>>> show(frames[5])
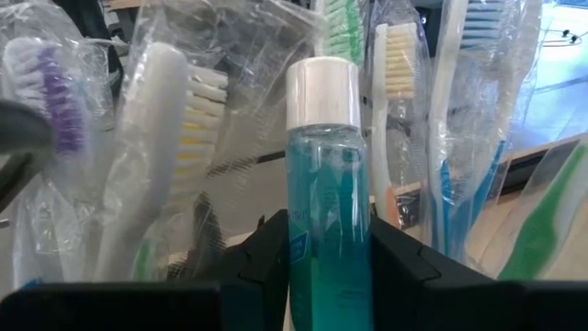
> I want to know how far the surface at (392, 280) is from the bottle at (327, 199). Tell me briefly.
~0.026 metres
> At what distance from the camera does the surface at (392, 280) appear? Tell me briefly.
0.070 metres.
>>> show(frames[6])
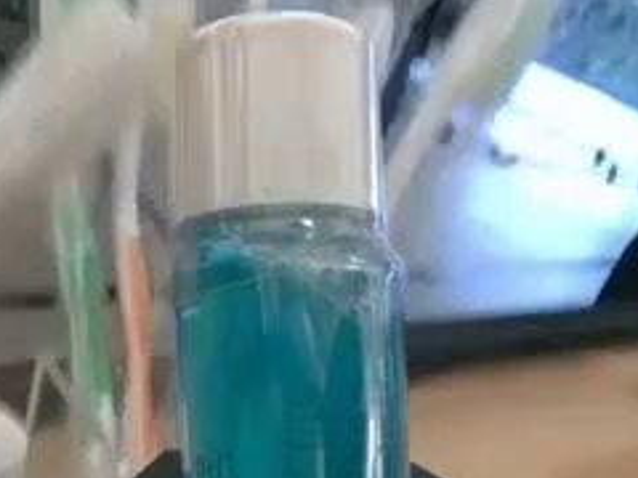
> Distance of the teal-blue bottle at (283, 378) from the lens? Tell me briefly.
Close to 0.079 metres.
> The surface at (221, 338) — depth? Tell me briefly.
Roughly 0.081 metres.
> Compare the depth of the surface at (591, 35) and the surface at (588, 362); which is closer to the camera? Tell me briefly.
The surface at (588, 362), it seems.
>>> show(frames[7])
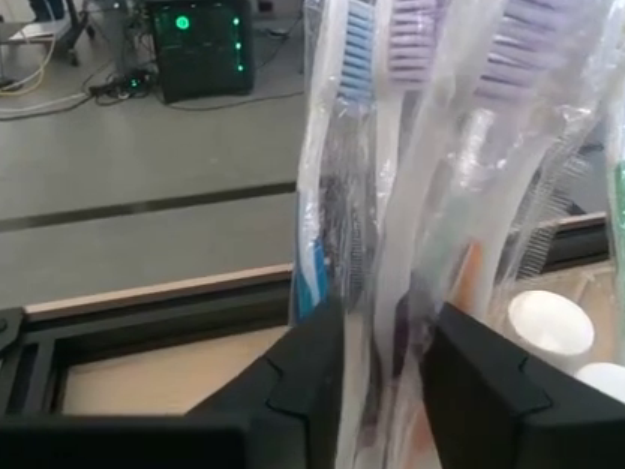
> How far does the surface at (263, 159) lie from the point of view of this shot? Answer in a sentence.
That's 2.211 metres.
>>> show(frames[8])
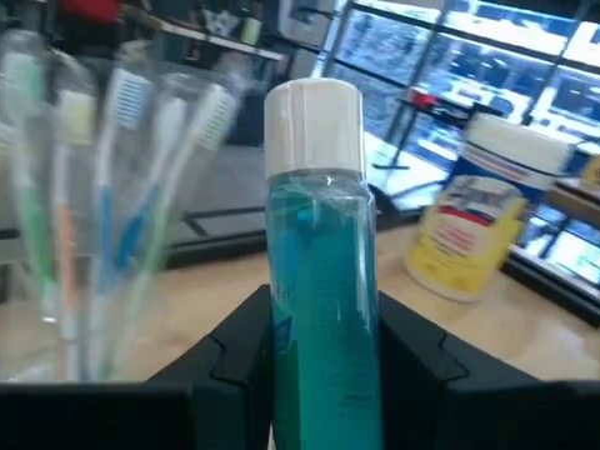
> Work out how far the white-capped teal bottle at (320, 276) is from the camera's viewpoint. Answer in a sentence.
Its depth is about 0.079 metres.
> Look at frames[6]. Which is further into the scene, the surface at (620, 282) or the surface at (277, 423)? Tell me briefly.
The surface at (620, 282).
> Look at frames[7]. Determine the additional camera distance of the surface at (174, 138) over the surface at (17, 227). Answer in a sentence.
The surface at (174, 138) is 0.571 metres farther back.
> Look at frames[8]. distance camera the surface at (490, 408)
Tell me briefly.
Looks like 0.049 metres.
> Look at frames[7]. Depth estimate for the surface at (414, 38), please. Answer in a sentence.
It's about 0.103 metres away.
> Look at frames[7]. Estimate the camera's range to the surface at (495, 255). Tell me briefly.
Close to 0.100 metres.
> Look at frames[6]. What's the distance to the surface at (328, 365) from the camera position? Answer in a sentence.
It's 0.080 metres away.
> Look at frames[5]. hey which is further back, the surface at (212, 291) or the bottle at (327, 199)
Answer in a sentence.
It's the bottle at (327, 199).
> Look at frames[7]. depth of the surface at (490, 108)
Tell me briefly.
About 0.092 metres.
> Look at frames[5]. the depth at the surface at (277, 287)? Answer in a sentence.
The camera is 0.071 metres from the surface at (277, 287).
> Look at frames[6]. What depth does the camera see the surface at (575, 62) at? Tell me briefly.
Maybe 5.405 metres.
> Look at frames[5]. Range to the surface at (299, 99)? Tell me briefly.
0.087 metres.
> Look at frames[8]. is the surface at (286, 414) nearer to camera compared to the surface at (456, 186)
yep
